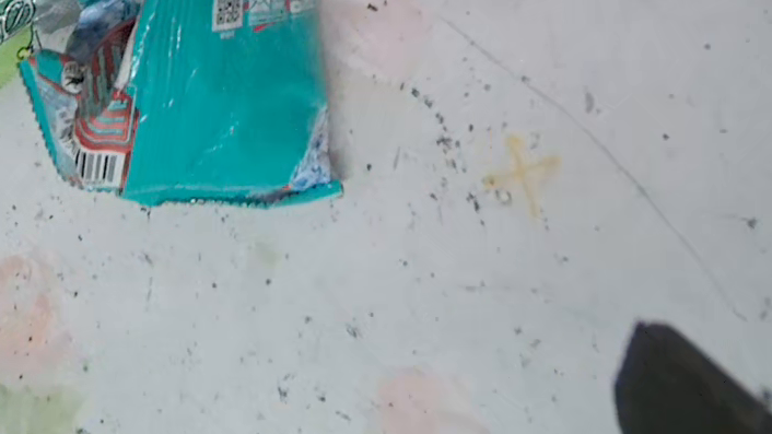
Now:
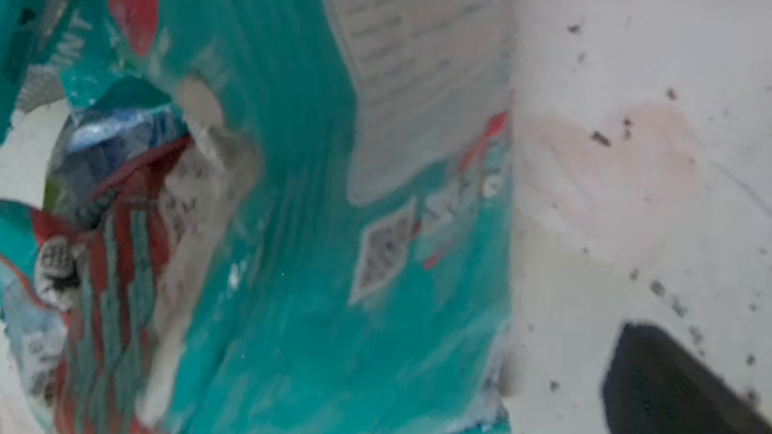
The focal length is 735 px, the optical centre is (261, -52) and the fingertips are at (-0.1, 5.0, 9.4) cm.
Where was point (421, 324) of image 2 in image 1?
[259, 67]
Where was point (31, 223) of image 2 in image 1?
[58, 58]
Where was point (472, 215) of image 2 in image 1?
[283, 15]
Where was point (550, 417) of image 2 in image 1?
[369, 189]
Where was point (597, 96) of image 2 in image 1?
out of view
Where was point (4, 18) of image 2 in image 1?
out of view
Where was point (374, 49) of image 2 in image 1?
out of view
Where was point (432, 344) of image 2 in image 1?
[269, 86]
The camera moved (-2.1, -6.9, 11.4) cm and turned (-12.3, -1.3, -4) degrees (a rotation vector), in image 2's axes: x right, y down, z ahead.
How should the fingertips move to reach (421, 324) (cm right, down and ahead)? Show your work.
Match in image 1: (259, 67)
Lens distortion: small
Corrected for the turn = (259, 67) rotated by (12.3, 1.3, 4) degrees = (273, -92)
Disparity in y = -92 − 324 = -416 px
Pixels from centre = -92 − (-52) = -40 px
Depth = (focal length × move down − pixels from centre × move ahead) ÷ disparity = (735 × (-6.9) − (-40) × 11.4) ÷ (-416) = (-5071.5 − (-456)) ÷ (-416) = -4615.5 ÷ (-416) = 11.1 cm
Right of the camera ≈ 2.4 cm
Down from the camera ≈ 5.3 cm
Offset = (right, down, depth) − fingertips = (2.4, 5.3, 11.1) − (-0.1, 5.0, 9.4) = (2.5, 0.3, 1.7) cm
Between the fingers? maybe
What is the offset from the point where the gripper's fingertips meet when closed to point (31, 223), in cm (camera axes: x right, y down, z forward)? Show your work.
Match in image 1: (58, 58)
Lens distortion: small
Corrected for the turn = (58, 58) rotated by (12.3, 1.3, 4) degrees = (76, -114)
Disparity in y = -114 − 223 = -337 px
Pixels from centre = -114 − (-52) = -62 px
Depth = (focal length × move down − pixels from centre × move ahead) ÷ disparity = (735 × (-6.9) − (-62) × 11.4) ÷ (-337) = (-5071.5 − (-706.8)) ÷ (-337) = -4364.7 ÷ (-337) = 13.0 cm
Right of the camera ≈ -4.0 cm
Down from the camera ≈ 4.5 cm
Offset = (right, down, depth) − fingertips = (-4.0, 4.5, 13.0) − (-0.1, 5.0, 9.4) = (-3.9, -0.5, 3.6) cm
Between the fingers? no
